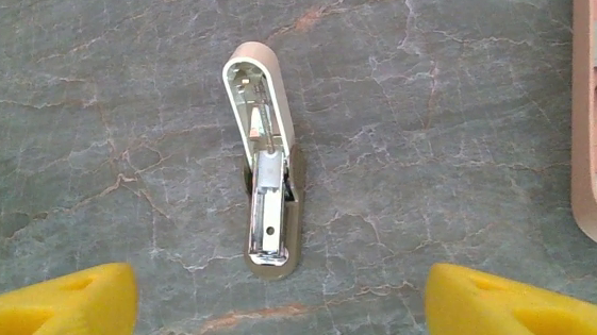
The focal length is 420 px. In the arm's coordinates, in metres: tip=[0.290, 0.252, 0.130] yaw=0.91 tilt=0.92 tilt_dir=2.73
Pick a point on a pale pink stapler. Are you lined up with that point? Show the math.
Pale pink stapler: pixel (267, 184)
Spot straight below the gripper: (357, 300)
Offset right in the image ≈ -0.036 m
Offset up in the image ≈ 0.052 m
Image right, in the arm's axes = (cos(yaw), sin(yaw)) = (cos(0.91), sin(0.91)) = (0.614, 0.790)
Image up, in the arm's axes = (-sin(yaw), cos(yaw)) = (-0.790, 0.614)
Move = offset right * image right + offset up * image up = -0.036 * (0.614, 0.790) + 0.052 * (-0.790, 0.614) = (-0.063, 0.003) m
Goal = tip + move = (0.290, 0.252) + (-0.063, 0.003) = (0.227, 0.255) m
Length of the move = sqrt((-0.063)^2 + 0.003^2) = 0.063 m
Lined up (within 0.02 m)? 0.063 >= 0.02, so no
